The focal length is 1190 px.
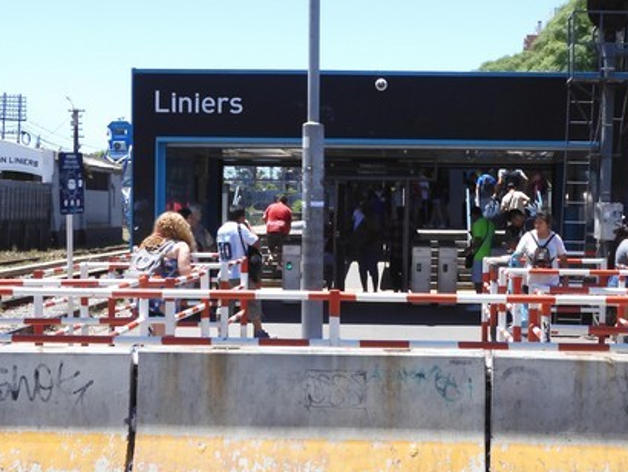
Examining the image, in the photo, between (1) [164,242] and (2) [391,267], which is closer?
(1) [164,242]

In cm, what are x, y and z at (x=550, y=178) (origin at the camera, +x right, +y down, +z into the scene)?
(489, -119, 2449)

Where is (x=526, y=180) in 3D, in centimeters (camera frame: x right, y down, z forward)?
(450, -119, 2516)

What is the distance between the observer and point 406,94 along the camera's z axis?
68.0ft

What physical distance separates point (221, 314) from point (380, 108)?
9146mm

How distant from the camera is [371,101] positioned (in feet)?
68.1

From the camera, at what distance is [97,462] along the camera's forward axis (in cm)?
807

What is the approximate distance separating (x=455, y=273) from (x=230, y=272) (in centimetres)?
813

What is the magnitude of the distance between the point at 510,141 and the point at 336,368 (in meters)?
13.1

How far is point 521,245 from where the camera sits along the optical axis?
13.8 meters

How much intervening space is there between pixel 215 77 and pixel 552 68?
35.8 metres

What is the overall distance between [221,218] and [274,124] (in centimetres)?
571

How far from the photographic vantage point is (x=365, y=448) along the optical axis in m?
7.99

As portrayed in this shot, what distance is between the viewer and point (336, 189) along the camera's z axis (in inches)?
902

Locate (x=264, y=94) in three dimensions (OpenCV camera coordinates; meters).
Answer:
(-0.86, -2.47, 20.88)

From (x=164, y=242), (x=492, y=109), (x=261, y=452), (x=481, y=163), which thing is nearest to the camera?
(x=261, y=452)

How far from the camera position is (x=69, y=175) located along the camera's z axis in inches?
721

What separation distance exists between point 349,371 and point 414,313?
47.4 feet

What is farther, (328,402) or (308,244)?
(308,244)

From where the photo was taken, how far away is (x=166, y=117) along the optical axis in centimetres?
2123

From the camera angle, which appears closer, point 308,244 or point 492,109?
point 308,244

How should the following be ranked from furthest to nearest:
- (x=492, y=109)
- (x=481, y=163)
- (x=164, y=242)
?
1. (x=481, y=163)
2. (x=492, y=109)
3. (x=164, y=242)

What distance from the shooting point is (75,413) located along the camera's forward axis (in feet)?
26.8
